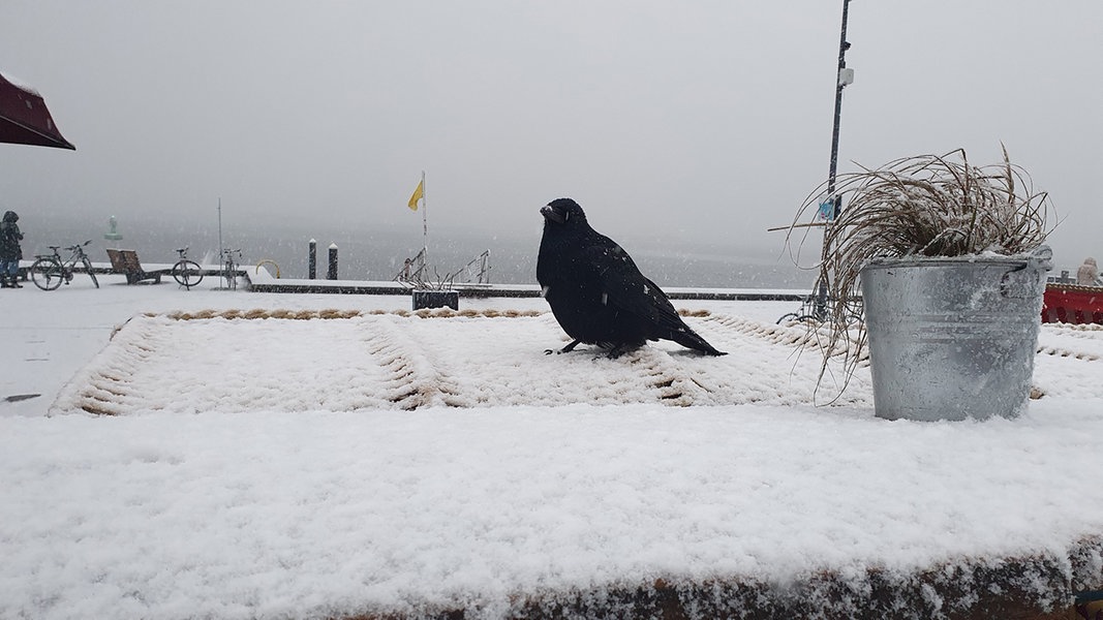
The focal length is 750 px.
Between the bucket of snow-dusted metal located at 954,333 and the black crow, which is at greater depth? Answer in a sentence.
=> Of the bucket of snow-dusted metal located at 954,333 and the black crow, the more distant from the viewpoint is the black crow.
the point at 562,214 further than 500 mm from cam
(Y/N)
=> Y.
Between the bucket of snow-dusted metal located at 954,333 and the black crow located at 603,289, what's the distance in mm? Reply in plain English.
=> Straight-line distance, the bucket of snow-dusted metal located at 954,333 to the black crow located at 603,289: 452 mm.
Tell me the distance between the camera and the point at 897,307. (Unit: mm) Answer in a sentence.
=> The image puts the point at 897,307 at a depth of 695 mm.
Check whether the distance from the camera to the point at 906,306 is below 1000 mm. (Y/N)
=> Y.
